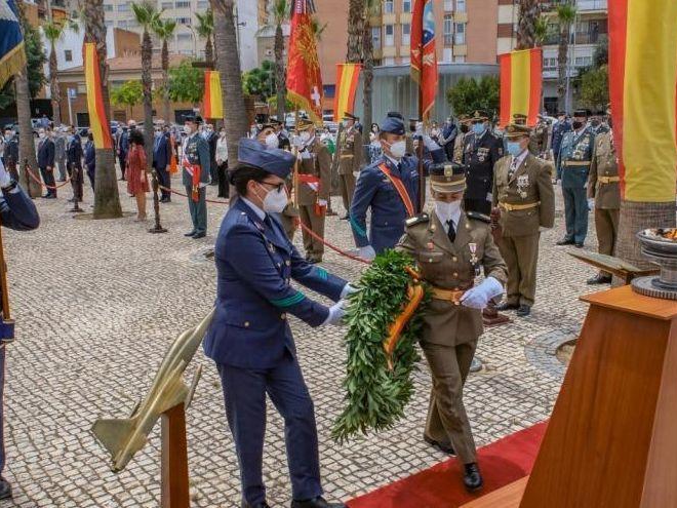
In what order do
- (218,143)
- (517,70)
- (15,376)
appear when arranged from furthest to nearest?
(218,143), (517,70), (15,376)

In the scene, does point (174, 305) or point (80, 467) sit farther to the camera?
point (174, 305)

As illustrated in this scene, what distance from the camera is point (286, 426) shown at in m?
3.66

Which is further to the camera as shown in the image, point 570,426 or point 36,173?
point 36,173

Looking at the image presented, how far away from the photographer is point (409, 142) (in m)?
15.6

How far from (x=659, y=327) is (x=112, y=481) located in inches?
132

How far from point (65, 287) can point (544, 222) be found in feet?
20.4

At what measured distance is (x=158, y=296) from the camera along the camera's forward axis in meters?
8.74

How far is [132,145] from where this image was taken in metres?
14.8

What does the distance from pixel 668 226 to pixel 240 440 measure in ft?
11.0

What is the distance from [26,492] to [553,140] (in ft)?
72.7

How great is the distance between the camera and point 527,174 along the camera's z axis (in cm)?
743

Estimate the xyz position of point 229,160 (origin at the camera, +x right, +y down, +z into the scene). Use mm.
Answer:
(-1530, -1309, 9813)

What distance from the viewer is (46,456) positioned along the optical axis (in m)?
4.67

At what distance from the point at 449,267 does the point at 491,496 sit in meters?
1.31

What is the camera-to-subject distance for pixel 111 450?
102 inches

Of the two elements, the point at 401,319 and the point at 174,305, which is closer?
the point at 401,319

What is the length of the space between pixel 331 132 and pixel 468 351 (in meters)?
22.2

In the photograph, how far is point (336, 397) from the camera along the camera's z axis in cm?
546

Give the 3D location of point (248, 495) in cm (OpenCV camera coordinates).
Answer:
(-47, 127, 369)

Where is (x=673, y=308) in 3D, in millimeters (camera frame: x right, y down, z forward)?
(1189, 193, 2452)

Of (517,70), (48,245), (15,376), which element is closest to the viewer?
(15,376)

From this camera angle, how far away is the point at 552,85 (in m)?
53.3
